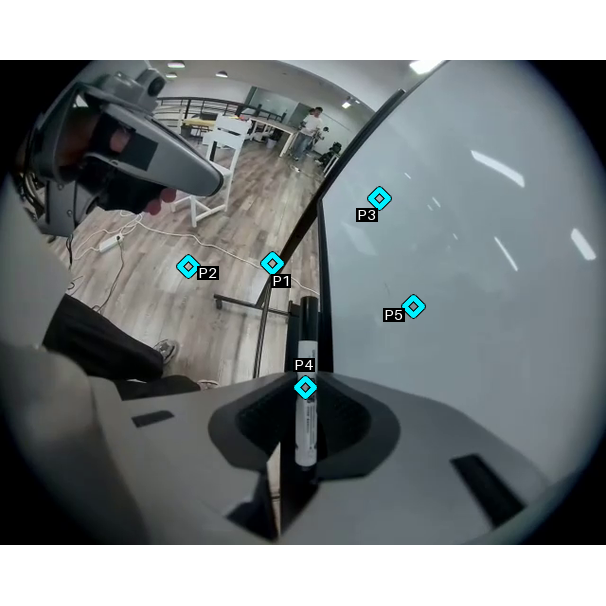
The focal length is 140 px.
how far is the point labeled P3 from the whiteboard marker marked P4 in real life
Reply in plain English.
The whiteboard marker marked P4 and the point labeled P3 sit about 0.204 m from each other.
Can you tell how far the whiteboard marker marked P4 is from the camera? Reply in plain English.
Looking through the camera, the whiteboard marker marked P4 is about 0.109 m away.
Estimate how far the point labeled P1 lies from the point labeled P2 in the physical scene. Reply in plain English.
Taking depth into account, the point labeled P2 and the point labeled P1 are 0.663 m apart.
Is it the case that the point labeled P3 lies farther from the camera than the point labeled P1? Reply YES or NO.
NO.
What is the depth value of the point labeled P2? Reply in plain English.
In this image, the depth of the point labeled P2 is roughly 0.836 m.
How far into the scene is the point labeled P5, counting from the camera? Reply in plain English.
From the lens, the point labeled P5 is about 0.080 m away.
